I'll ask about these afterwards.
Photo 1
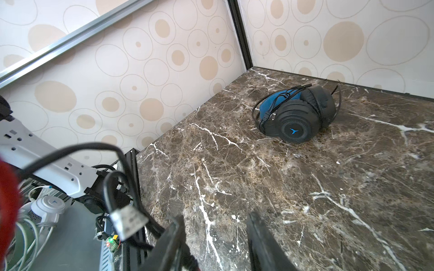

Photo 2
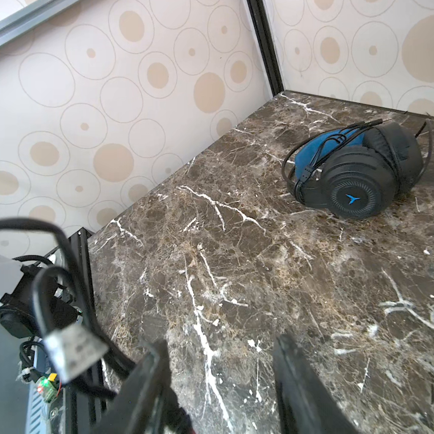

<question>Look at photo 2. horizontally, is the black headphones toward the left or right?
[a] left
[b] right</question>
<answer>b</answer>
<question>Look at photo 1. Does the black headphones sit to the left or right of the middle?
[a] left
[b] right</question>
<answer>b</answer>
